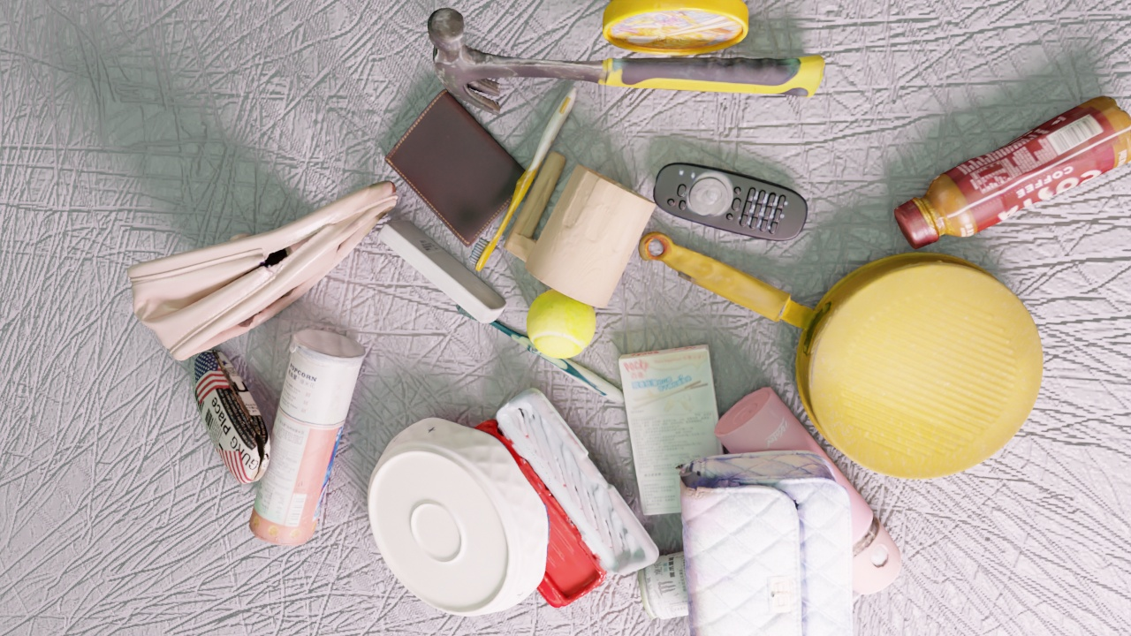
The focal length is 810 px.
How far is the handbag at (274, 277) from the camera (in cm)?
74.5
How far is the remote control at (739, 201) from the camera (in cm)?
72.4
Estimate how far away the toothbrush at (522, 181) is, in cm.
74.9
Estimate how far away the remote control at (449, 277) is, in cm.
77.6
